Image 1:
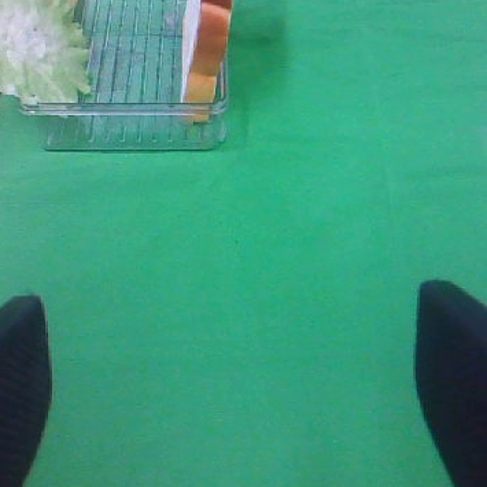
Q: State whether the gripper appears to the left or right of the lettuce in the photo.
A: right
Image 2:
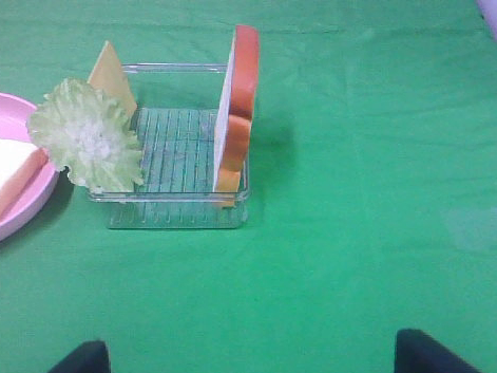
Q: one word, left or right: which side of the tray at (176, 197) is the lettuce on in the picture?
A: left
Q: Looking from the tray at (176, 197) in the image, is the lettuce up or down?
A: up
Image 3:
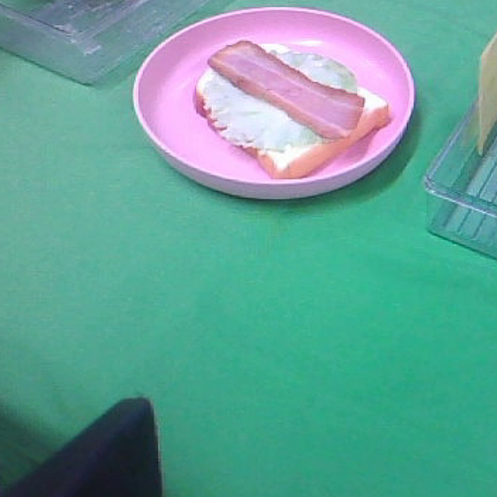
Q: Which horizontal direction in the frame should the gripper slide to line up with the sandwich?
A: left
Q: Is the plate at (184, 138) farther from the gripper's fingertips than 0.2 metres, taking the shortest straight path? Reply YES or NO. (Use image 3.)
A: YES
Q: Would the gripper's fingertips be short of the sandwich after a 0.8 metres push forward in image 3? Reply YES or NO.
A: NO
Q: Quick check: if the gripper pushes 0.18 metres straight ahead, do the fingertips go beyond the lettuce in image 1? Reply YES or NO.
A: NO
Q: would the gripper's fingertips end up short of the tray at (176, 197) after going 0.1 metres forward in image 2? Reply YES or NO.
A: YES
